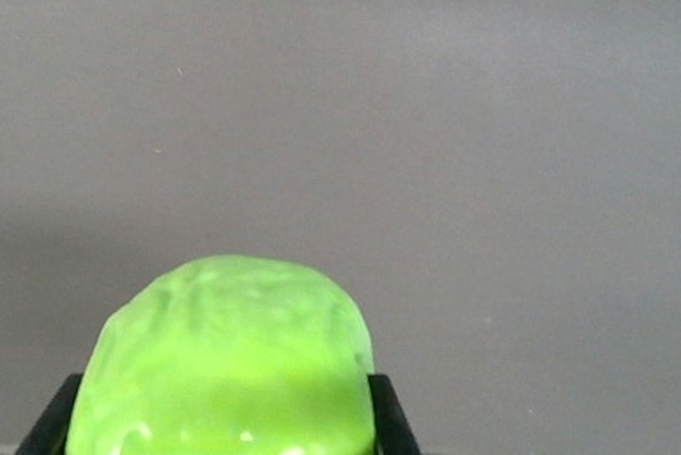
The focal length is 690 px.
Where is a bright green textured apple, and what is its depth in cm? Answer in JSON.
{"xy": [221, 447], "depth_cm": 11.7}
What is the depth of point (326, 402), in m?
0.127
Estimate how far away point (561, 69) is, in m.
0.512
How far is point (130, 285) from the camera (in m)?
0.548
